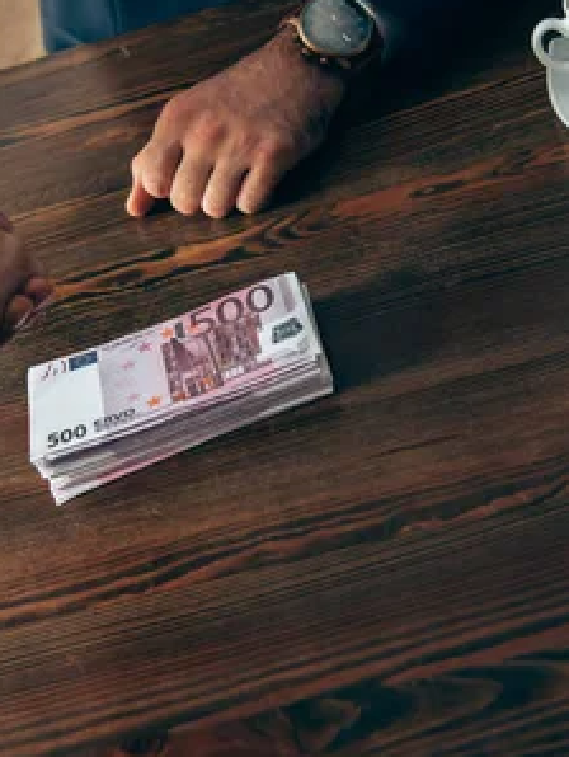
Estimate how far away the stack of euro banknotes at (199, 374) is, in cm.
100.3
